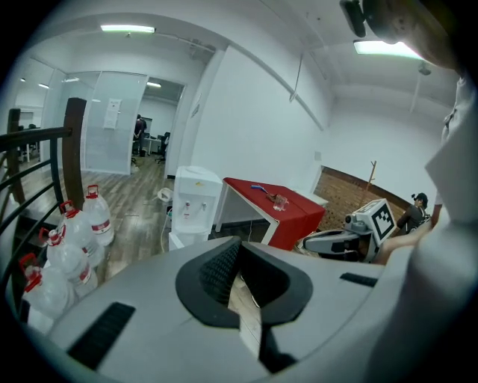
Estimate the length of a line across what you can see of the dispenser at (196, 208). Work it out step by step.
Actual size ~ 29.5 cm
Endpoints: (172, 206), (216, 211)
Size in pixels = sqrt((216 - 172)**2 + (211 - 206)**2) = 44 px
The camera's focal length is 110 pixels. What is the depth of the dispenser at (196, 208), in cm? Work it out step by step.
Distance = focal length * actual size / size in pixels = 110 * 29.5 / 44 = 73.8 cm
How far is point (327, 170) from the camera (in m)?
2.193
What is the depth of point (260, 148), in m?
1.334
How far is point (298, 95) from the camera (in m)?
1.254
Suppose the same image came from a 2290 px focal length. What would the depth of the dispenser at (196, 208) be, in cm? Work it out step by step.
Distance = focal length * actual size / size in pixels = 2290 * 29.5 / 44 = 1535.3 cm
